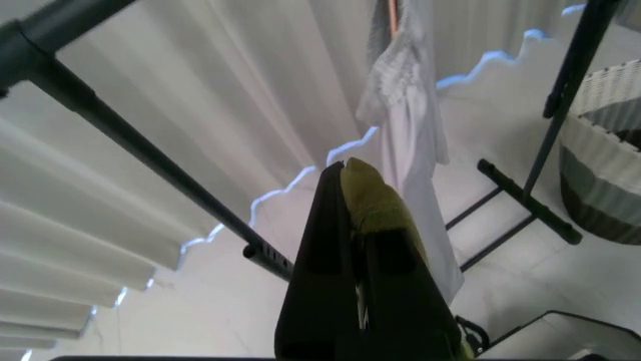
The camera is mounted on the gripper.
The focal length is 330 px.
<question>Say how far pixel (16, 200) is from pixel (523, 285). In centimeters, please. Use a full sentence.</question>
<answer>A straight line from pixel (16, 200) to pixel (523, 285) would be 155.1 centimeters long.</answer>
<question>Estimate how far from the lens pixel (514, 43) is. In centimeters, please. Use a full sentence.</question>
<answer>From the viewpoint of this photo, pixel (514, 43) is 142.7 centimeters away.</answer>
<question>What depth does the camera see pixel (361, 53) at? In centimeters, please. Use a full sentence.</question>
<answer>From the viewpoint of this photo, pixel (361, 53) is 113.8 centimeters away.</answer>
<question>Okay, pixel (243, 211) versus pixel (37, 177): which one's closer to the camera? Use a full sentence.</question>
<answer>Weighing pixel (243, 211) against pixel (37, 177) for camera distance, the nearer is pixel (37, 177).</answer>
